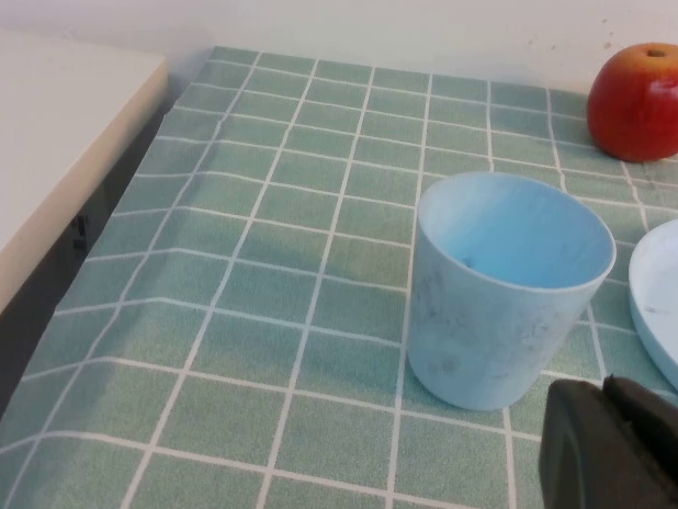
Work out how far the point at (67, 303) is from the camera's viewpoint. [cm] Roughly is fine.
approximately 34cm
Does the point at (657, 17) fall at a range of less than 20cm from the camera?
no
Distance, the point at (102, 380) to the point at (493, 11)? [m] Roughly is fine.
approximately 0.43m
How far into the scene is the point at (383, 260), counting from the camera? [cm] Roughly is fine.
approximately 38cm
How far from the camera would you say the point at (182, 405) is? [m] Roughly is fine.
approximately 0.29m
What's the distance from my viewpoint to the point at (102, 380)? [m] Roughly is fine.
approximately 0.30m
